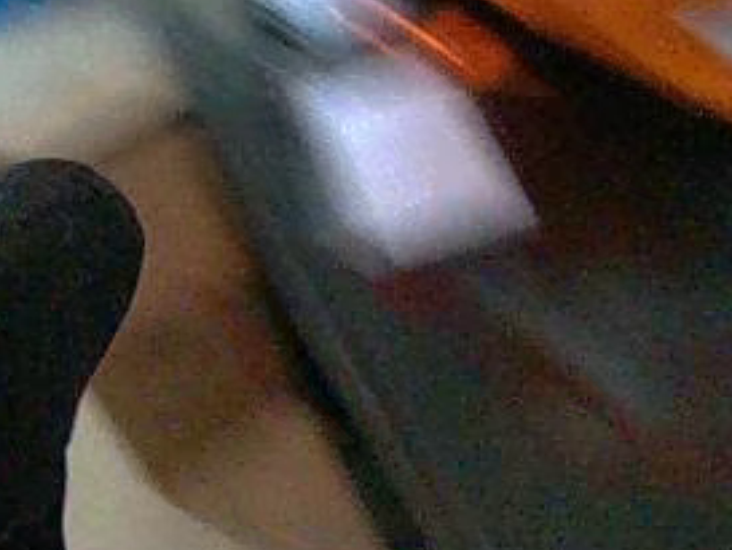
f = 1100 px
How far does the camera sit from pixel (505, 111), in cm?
40.1 centimeters
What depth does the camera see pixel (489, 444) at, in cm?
33.7 centimeters
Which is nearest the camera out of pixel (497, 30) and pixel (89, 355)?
pixel (89, 355)
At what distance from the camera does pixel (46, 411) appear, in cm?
8.4 centimeters
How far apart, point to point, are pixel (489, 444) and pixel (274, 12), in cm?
20.0 centimeters
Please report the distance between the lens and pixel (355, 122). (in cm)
41.1 centimeters
